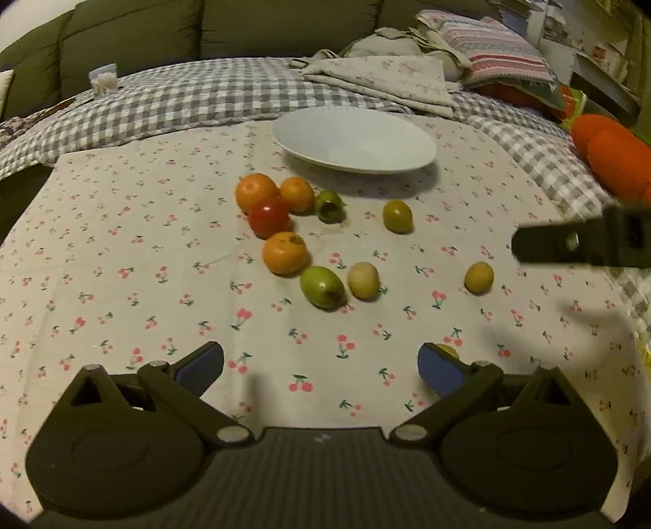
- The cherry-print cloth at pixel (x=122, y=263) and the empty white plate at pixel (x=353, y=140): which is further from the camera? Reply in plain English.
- The empty white plate, I'd say.
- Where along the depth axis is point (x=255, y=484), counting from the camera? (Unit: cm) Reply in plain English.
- Close to 4.5 cm.
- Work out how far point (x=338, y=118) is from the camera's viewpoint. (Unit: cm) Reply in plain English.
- 41.9 cm or so.
